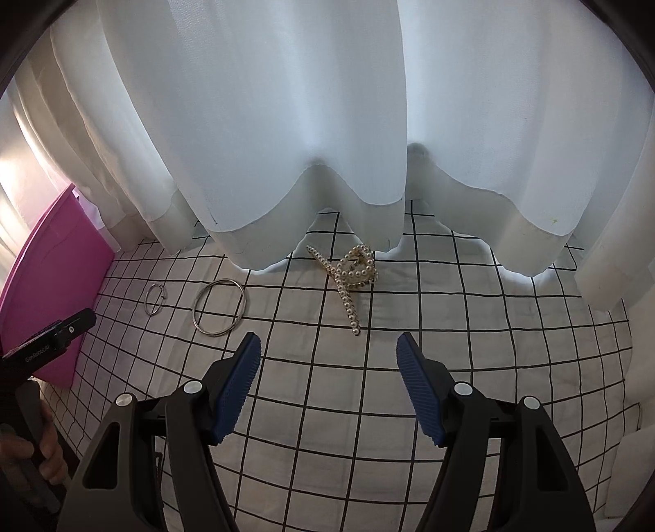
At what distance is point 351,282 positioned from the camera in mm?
239

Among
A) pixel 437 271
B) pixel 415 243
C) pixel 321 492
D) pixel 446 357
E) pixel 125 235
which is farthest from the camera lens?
pixel 125 235

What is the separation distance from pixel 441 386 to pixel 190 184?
0.227m

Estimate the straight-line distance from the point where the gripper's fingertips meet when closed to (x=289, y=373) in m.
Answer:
0.105

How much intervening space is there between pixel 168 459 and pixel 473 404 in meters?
0.280

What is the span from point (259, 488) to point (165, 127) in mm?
303

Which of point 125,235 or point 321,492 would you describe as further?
point 125,235

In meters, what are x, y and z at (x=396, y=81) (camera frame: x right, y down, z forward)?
(0.044, -0.130, 0.124)

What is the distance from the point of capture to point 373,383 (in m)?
0.197

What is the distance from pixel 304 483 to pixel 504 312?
0.243 metres

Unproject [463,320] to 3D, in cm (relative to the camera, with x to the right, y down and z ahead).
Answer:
(12.6, 3.9, 21.2)

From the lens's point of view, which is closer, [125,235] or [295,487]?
[295,487]

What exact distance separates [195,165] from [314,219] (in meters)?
0.175

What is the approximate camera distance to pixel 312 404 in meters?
0.195

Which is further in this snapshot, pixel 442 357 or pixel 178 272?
pixel 178 272

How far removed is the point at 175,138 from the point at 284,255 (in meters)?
0.172

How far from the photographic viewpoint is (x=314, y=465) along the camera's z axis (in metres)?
0.164

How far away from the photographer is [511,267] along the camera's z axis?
0.221m

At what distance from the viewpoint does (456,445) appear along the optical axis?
5.1cm

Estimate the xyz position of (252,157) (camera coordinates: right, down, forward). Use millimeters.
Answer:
(-65, -102, 188)

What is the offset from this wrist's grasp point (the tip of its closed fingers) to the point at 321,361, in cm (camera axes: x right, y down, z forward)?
(-0.8, 3.7, 8.6)

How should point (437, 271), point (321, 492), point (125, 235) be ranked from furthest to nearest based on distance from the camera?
point (125, 235)
point (437, 271)
point (321, 492)

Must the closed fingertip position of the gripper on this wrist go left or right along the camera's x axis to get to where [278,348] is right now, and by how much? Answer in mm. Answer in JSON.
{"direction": "left", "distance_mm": 49}

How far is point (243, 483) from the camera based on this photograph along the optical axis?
0.516 ft

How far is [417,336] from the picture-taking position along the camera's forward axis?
0.701ft

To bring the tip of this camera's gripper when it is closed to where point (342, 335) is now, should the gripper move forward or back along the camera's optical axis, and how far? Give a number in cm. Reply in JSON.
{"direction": "forward", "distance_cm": 9.8}

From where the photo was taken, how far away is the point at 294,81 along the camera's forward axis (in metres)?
0.179
